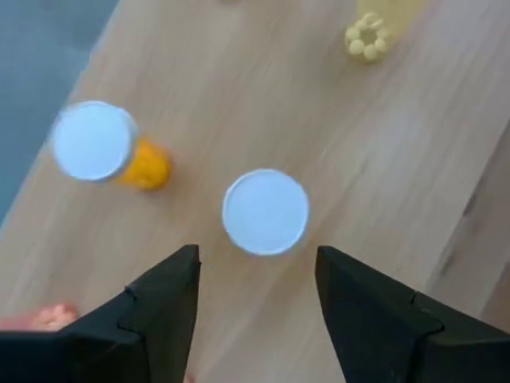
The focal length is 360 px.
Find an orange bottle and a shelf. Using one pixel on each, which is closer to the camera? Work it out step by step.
Orange bottle: at (264, 211), depth ≈ 10.9 cm
Shelf: at (428, 121), depth ≈ 16.3 cm
Depths: 10.9 < 16.3
Answer: orange bottle
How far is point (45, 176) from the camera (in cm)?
17.9
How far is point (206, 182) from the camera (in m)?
0.171
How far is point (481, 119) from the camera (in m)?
0.160
